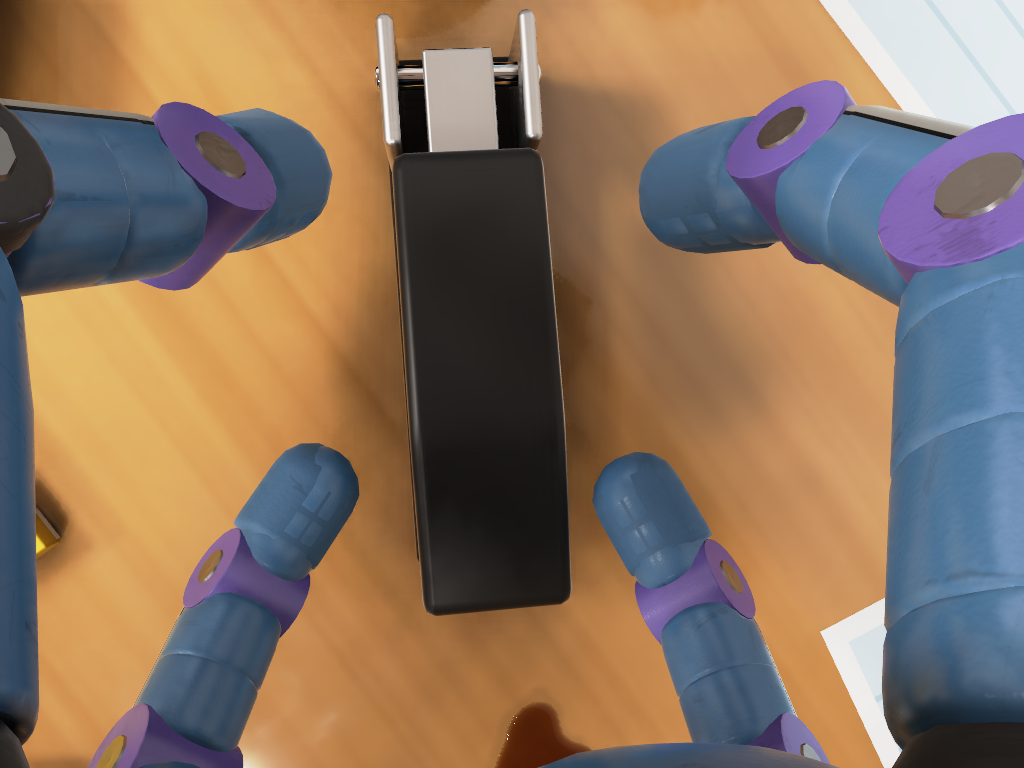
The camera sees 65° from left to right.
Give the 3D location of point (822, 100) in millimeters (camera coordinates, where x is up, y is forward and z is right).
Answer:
(41, 116, 45)

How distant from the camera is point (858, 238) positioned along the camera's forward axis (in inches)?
3.85

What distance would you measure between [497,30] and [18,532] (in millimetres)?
221

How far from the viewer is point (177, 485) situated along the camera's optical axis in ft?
0.786

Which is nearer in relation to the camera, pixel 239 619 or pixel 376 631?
pixel 239 619

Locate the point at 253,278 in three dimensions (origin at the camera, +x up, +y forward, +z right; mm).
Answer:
(32, 240, -78)

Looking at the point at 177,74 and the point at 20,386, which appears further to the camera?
the point at 177,74

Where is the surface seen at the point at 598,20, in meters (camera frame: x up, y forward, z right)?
(0.112, 0.248, 0.027)

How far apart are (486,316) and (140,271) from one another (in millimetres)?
90

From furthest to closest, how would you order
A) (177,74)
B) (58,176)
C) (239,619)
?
(177,74) → (239,619) → (58,176)

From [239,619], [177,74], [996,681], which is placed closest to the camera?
[996,681]

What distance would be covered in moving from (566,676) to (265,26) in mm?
218

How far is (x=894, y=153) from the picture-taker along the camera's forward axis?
0.096 meters

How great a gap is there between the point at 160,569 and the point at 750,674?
17.2cm

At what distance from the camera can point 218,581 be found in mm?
168

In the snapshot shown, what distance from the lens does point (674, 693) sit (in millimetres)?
254

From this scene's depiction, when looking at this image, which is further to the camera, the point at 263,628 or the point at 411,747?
the point at 411,747

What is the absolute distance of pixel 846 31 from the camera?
0.836 ft

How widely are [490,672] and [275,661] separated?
6.6cm

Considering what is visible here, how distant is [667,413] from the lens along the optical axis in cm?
25.2

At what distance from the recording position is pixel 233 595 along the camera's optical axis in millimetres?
169

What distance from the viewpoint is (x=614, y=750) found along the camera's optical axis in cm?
4.0

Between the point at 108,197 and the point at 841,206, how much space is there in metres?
0.089
